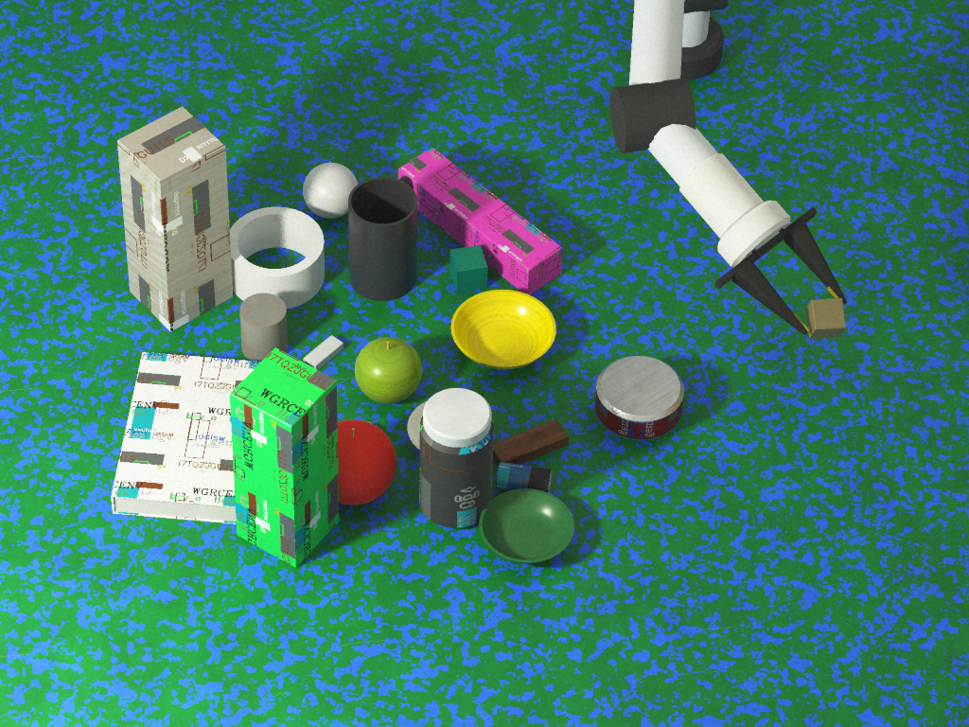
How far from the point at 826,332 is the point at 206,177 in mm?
607

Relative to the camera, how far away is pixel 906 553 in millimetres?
3080

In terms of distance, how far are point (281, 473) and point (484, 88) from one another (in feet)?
2.243

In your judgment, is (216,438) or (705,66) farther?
(705,66)

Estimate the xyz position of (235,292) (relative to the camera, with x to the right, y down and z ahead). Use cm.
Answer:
(-24.9, -7.0, 328.3)

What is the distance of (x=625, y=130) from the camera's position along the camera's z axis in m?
3.127

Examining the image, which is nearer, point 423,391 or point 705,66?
point 423,391

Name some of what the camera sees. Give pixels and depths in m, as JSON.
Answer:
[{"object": "box", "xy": [285, 456], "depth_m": 2.939}, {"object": "block", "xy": [825, 318], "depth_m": 3.100}]

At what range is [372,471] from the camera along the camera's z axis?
3.056 meters

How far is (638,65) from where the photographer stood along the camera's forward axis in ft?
10.422

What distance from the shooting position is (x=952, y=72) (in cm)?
352.5

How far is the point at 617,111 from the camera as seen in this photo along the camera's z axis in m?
3.152

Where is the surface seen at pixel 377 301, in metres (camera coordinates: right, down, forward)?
(-0.107, -0.062, 3.281)

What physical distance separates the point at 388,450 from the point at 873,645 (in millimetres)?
484

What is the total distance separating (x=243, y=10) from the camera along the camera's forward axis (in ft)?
11.696

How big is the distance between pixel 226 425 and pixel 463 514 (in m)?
0.249

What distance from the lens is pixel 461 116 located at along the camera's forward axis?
136.28 inches

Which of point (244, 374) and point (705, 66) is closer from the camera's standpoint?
point (244, 374)
